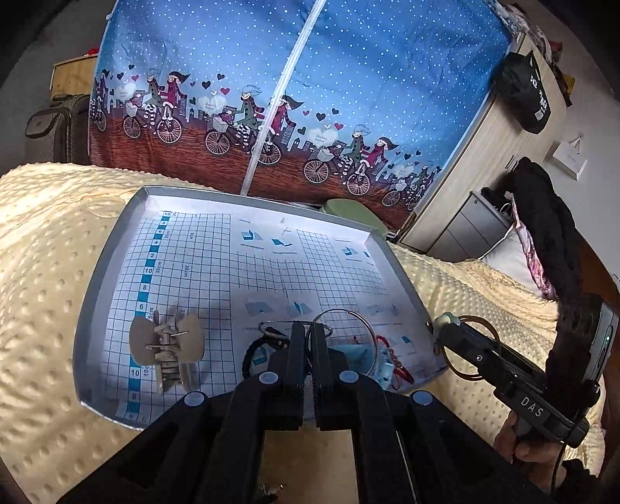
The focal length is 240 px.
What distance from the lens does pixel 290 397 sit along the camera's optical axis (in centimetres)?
7.3

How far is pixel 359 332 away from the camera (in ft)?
0.829

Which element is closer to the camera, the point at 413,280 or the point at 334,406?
the point at 334,406

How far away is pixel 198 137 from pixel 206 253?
0.671m

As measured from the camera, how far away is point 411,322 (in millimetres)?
289

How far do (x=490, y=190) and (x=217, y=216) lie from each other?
1328mm

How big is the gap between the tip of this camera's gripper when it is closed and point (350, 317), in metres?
0.141

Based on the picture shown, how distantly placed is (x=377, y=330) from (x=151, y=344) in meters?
0.233

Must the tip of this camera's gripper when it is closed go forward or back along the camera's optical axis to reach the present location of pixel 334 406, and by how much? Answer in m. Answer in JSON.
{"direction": "back", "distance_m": 0.059}

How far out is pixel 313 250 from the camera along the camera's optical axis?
12.39 inches

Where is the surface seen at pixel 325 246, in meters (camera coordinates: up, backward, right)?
(0.033, -0.333, 0.027)

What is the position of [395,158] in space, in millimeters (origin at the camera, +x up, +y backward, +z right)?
(423, -784, 335)

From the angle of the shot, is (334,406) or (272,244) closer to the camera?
(334,406)

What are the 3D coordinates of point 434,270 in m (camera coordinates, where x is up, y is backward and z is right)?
(0.000, -0.427, 0.255)

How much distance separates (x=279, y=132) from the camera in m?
0.674

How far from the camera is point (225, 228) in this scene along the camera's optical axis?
27.1cm

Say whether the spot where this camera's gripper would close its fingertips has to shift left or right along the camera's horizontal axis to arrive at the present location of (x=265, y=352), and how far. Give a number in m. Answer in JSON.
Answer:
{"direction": "left", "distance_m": 0.035}

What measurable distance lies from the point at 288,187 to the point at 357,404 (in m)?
0.872

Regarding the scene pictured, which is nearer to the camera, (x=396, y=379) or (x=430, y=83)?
(x=396, y=379)

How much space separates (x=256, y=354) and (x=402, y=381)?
0.515 ft

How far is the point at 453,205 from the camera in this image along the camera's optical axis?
1.056 meters

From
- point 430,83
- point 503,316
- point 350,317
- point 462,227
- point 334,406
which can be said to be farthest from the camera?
point 462,227

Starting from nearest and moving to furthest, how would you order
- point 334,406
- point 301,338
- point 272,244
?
point 334,406, point 301,338, point 272,244

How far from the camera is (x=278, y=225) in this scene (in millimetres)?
315

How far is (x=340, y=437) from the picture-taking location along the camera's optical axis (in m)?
0.165

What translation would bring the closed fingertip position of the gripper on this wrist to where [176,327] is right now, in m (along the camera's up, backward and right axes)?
(-0.003, -0.008, -0.086)

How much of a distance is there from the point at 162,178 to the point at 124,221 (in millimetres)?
135
